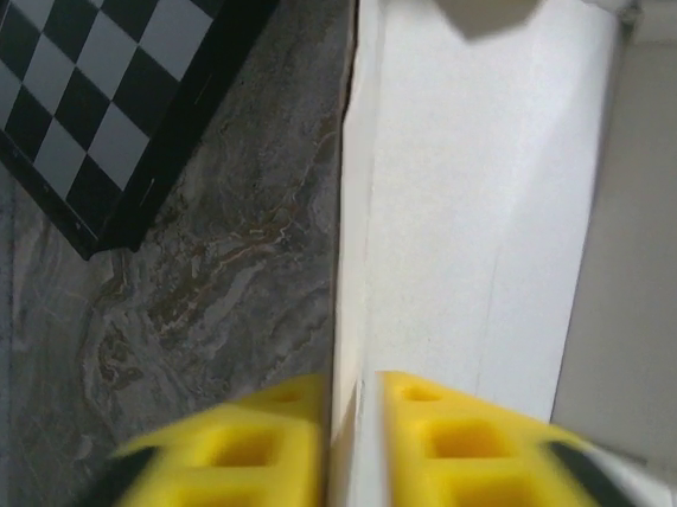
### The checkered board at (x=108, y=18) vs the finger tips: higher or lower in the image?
In the image, the checkered board at (x=108, y=18) appears higher than the finger tips.

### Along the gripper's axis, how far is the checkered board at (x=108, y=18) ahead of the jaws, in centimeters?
Close to 23.6 cm.

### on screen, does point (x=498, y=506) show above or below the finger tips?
Point (x=498, y=506) appears below the finger tips in the picture.

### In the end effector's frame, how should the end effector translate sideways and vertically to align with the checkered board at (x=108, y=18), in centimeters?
The gripper should go 14.6 cm left and 6.4 cm up.

